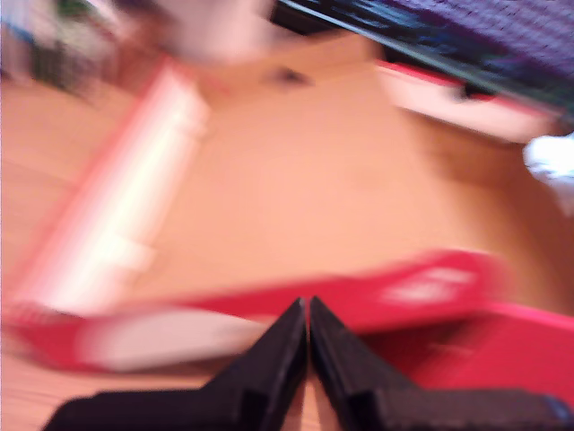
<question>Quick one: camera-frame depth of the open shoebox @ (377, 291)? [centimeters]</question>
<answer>approx. 16.2 cm</answer>
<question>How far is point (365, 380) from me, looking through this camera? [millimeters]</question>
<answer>approx. 81 mm</answer>
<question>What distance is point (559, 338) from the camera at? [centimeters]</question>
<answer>approx. 18.3 cm</answer>
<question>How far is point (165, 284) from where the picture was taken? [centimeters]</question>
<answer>approx. 26.2 cm</answer>
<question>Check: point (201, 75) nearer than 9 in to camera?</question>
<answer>no</answer>
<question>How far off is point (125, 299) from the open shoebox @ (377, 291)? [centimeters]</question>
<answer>approx. 16.3 cm</answer>
